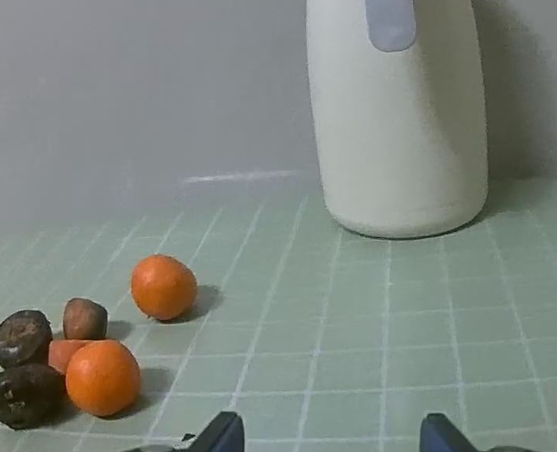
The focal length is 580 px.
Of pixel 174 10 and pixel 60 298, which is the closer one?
pixel 60 298

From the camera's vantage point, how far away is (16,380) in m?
0.262

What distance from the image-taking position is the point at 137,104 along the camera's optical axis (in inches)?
22.03

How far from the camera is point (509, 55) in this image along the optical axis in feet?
1.516

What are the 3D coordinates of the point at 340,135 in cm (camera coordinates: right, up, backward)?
(4.2, 6.3, -40.1)

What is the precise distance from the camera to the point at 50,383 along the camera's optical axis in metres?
0.275

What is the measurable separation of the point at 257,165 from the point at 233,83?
8.3cm

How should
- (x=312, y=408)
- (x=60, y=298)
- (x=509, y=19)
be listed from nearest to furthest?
(x=312, y=408) → (x=60, y=298) → (x=509, y=19)

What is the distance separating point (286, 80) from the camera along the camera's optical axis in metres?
0.519

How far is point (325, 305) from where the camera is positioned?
0.342m

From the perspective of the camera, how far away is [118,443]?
258 mm

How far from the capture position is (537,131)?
1.577 ft

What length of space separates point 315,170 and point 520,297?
0.271 m

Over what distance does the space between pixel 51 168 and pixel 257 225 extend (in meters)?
0.277

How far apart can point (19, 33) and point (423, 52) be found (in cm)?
43.1

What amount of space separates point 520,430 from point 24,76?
574mm

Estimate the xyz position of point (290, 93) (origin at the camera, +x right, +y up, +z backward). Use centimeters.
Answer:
(1.0, 12.2, -52.3)

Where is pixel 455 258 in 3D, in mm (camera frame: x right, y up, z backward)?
(116, -21, -370)

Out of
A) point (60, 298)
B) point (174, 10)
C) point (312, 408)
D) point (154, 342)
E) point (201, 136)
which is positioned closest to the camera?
point (312, 408)

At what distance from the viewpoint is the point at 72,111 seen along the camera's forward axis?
0.577 meters

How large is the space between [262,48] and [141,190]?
195mm

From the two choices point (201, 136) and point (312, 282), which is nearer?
point (312, 282)

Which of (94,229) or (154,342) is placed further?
(94,229)
